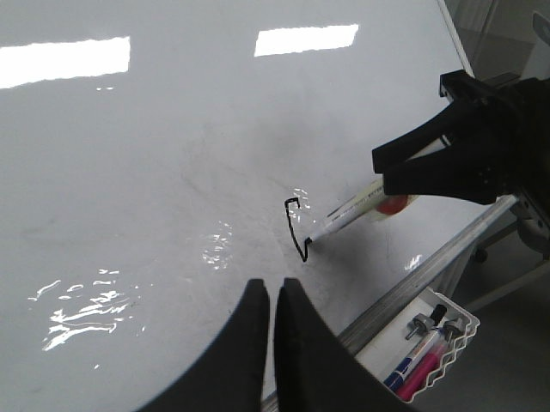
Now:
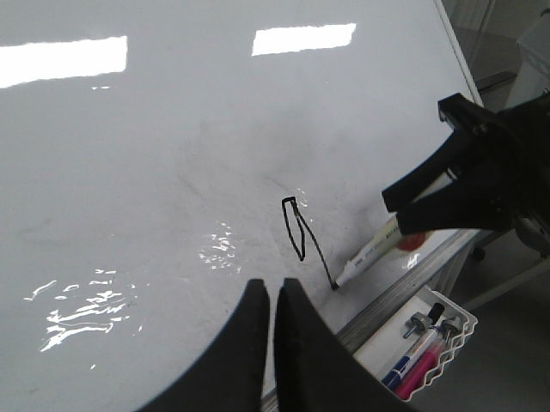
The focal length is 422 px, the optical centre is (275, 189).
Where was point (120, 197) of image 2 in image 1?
[124, 198]
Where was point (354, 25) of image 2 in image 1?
[357, 25]
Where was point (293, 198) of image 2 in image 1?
[296, 199]
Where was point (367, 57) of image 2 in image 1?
[370, 57]
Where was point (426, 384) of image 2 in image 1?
[428, 385]
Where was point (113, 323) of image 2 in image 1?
[116, 323]
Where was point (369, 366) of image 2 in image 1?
[370, 367]
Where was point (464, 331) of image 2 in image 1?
[466, 333]
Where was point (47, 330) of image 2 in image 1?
[51, 329]
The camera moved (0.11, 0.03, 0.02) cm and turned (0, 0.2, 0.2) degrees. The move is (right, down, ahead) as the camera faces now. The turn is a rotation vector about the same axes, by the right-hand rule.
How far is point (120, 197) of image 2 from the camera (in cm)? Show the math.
In image 1: (124, 198)
Lens distortion: small
With the camera's turn undone = (124, 198) rotated by (0, -0.2, -0.2) degrees = (122, 199)
Parallax in x = 122 - 120 = 2 px, too small to triangulate
Depth by eye ≈ 26.1 cm
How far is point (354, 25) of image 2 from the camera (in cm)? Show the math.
In image 1: (357, 25)
Lens distortion: small
With the camera's turn undone = (357, 25) rotated by (0, -0.2, -0.2) degrees = (355, 25)
Parallax in x = 355 - 354 = 1 px, too small to triangulate
Depth by eye ≈ 47.3 cm
